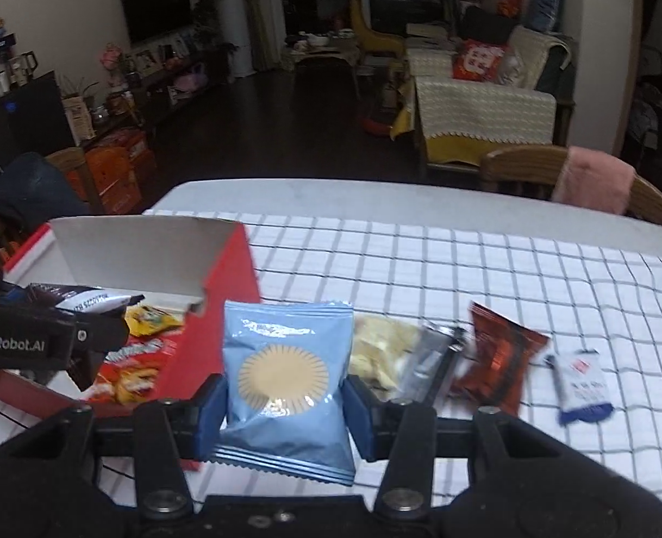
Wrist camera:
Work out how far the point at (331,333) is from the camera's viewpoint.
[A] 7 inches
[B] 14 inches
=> A
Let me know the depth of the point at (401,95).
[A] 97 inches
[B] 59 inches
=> A
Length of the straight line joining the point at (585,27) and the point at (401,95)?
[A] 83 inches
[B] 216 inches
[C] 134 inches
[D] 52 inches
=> D
